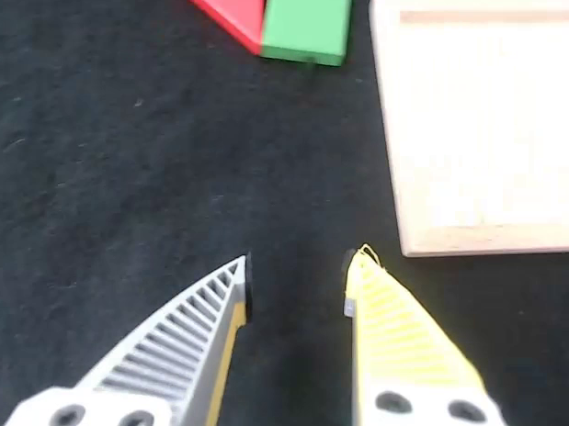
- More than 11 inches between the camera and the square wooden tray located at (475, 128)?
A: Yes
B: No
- B: No
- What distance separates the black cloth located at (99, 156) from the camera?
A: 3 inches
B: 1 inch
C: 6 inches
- C: 6 inches
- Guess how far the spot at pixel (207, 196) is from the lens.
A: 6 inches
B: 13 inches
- A: 6 inches
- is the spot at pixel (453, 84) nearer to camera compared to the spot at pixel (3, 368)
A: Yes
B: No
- B: No
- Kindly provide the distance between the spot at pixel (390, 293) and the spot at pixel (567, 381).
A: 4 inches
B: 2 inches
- A: 4 inches
